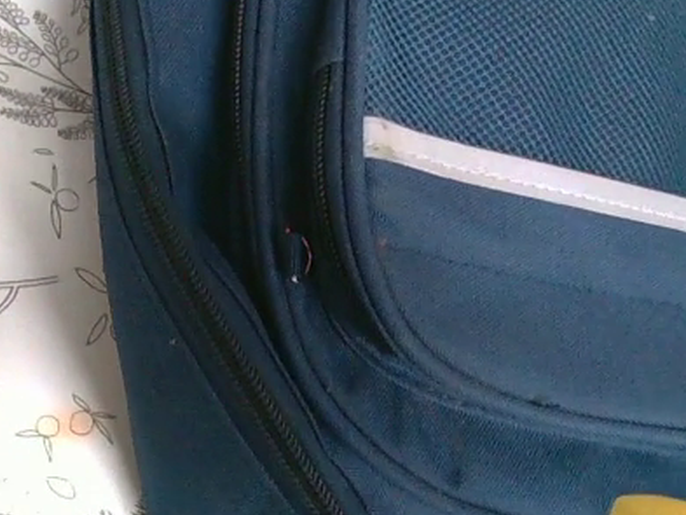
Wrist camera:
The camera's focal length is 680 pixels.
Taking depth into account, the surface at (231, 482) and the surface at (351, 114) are 9 cm apart.
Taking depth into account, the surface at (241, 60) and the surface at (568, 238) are 9 cm apart.
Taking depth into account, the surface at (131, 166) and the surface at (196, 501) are 8 cm apart.
